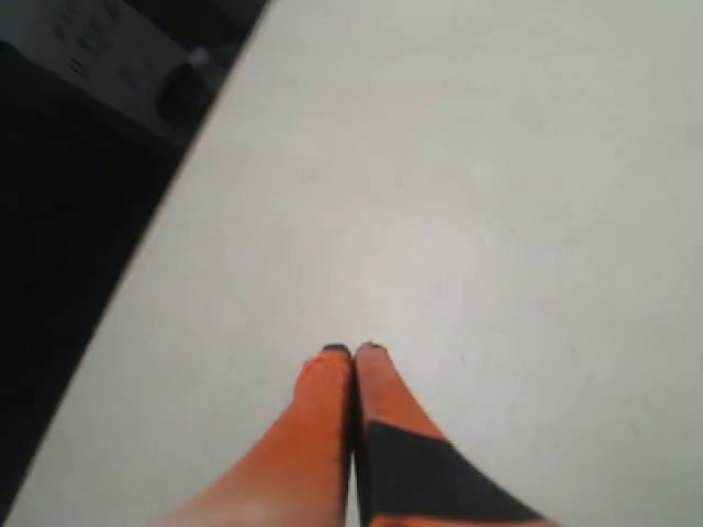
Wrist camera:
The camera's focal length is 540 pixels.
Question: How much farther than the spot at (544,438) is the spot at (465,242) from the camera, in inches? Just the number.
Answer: 2.0

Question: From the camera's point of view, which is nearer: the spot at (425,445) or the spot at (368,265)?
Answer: spot at (425,445)

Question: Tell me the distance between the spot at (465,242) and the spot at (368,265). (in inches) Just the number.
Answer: 2.2

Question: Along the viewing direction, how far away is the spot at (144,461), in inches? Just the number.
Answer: 12.7

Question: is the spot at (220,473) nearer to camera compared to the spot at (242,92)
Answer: Yes

